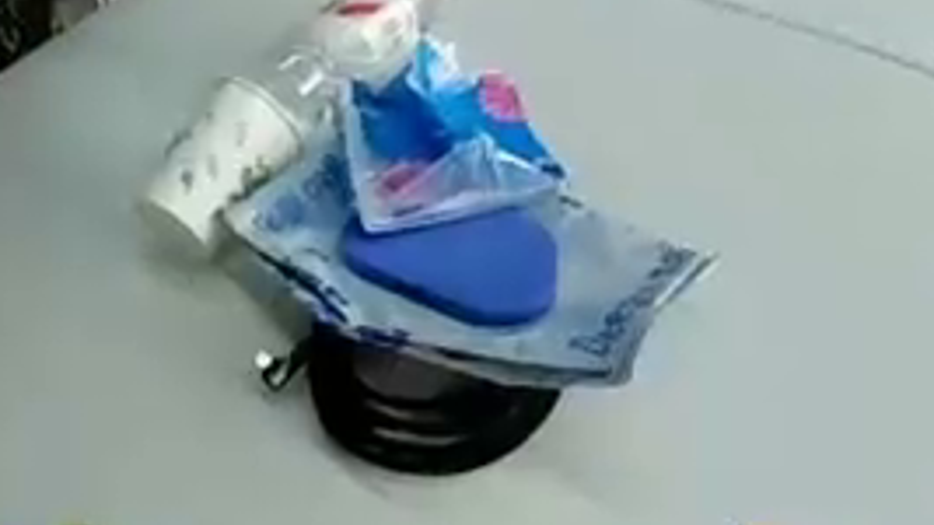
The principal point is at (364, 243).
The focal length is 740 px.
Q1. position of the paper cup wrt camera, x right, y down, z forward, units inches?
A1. (-3.0, -1.6, 14.9)

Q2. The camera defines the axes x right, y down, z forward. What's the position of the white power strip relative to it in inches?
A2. (14.7, -4.3, 15.9)

